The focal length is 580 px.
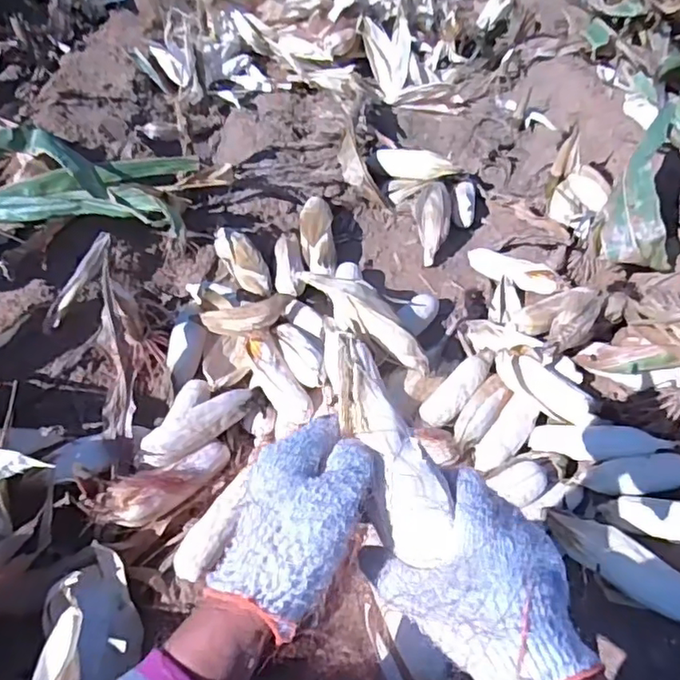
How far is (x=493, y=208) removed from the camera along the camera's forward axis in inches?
51.87

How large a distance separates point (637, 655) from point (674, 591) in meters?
0.10

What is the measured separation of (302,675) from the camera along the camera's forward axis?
697 millimetres

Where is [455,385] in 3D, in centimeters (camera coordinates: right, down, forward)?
(18.8, 7.3, 93.6)

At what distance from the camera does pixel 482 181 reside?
137.0cm

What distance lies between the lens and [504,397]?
36.68 inches

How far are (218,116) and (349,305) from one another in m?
0.85

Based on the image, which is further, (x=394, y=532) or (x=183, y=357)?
(x=183, y=357)

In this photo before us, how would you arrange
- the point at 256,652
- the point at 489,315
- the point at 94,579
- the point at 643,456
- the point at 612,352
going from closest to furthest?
the point at 256,652, the point at 94,579, the point at 643,456, the point at 612,352, the point at 489,315

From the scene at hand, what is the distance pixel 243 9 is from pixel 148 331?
1.17 metres

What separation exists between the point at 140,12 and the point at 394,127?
2.892 ft

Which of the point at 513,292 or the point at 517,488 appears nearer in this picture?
the point at 517,488

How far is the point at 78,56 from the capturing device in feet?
5.30

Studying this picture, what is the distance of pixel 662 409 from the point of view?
904mm

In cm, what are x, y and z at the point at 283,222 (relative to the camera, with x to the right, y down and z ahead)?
(-12.5, -26.1, 127.7)

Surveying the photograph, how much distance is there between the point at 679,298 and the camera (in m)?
0.98

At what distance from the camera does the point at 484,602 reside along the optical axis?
314mm

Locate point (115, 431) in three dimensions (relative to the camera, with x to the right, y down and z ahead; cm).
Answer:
(-32.9, 13.4, 84.3)

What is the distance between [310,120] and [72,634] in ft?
4.41

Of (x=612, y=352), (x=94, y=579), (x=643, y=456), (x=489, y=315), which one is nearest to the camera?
(x=94, y=579)

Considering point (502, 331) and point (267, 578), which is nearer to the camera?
point (267, 578)

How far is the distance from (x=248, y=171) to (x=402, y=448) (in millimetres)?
1148

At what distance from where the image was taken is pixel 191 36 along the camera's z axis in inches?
62.87
